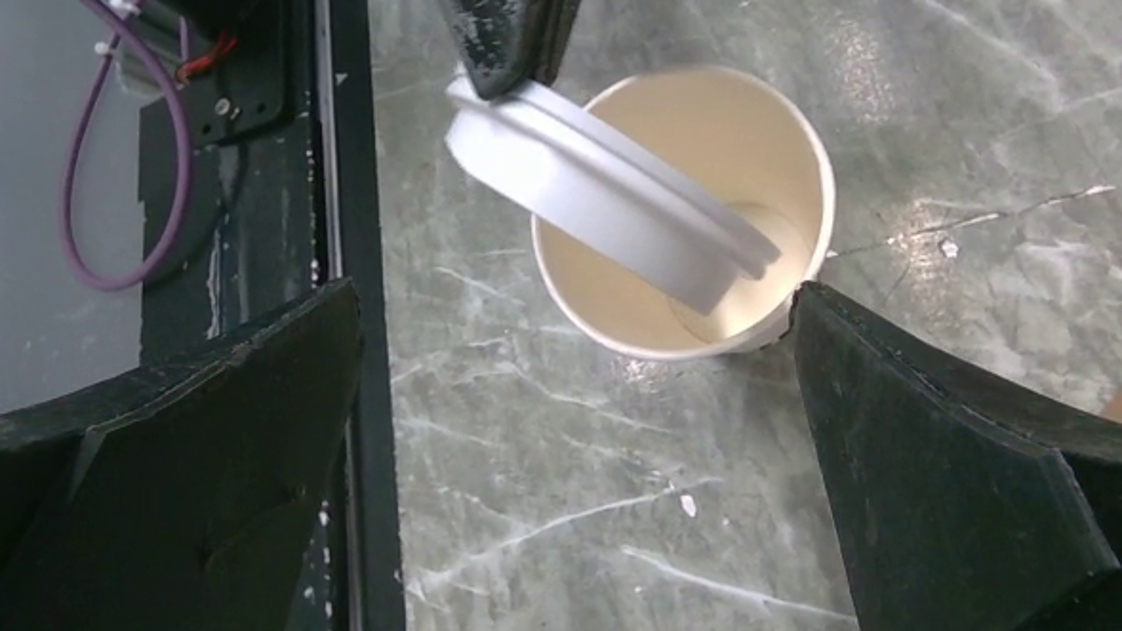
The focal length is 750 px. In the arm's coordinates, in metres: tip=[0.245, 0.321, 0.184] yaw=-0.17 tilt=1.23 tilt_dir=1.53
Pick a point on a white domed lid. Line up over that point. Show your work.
White domed lid: at (608, 199)
Where the gripper would land: (737, 384)
Offset right in the picture ≈ 0.010 m (measured parallel to the ground, though from here the point appears left of the landing spot)
Offset up in the picture ≈ 0.018 m
Picture right, in the arm's axes = (cos(yaw), sin(yaw)) = (cos(-0.17), sin(-0.17)) = (0.986, -0.169)
Picture up, in the arm's axes = (-sin(yaw), cos(yaw)) = (0.169, 0.986)
Move = offset right × picture right + offset up × picture up = 0.010 × (0.986, -0.169) + 0.018 × (0.169, 0.986) = (0.013, 0.016) m
New position = tip + move = (0.245, 0.321) + (0.013, 0.016) = (0.258, 0.337) m
Distance to move = √(0.013² + 0.016²) = 0.021 m
Lined up before the move (within 0.02 m)? 0.021 ≥ 0.02, so no
